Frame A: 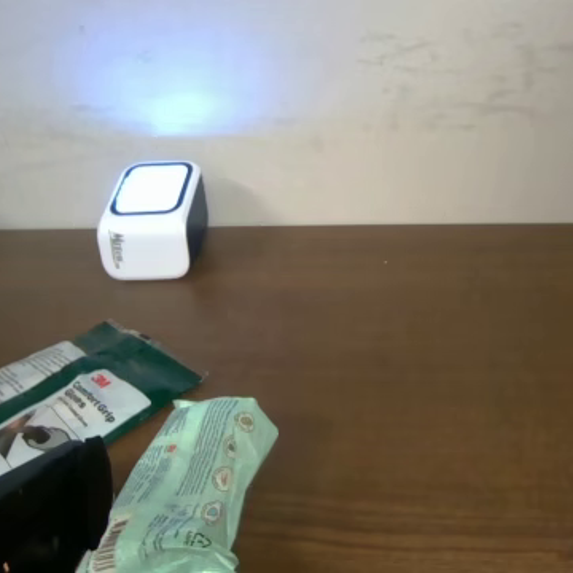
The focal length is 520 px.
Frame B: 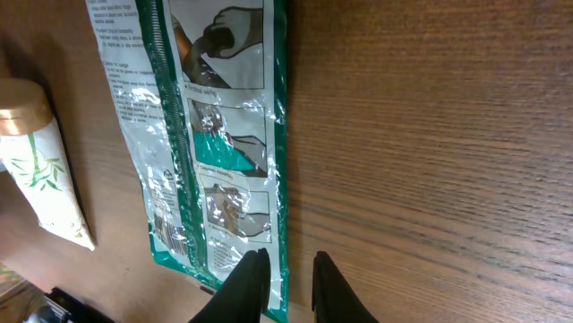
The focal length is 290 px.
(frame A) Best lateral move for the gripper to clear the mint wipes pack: right.
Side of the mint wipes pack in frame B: left.
